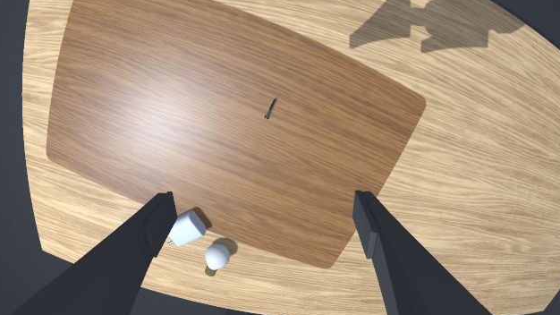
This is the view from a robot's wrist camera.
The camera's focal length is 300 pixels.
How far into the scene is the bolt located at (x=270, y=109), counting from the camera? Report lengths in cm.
34.6 cm.
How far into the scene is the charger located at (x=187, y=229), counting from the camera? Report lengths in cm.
38.3 cm.
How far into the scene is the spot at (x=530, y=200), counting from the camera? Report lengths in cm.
40.8 cm.
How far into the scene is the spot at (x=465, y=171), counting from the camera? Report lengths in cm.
38.4 cm.
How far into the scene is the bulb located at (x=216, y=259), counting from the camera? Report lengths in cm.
39.0 cm.
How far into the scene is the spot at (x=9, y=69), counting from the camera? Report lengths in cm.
107.3 cm.
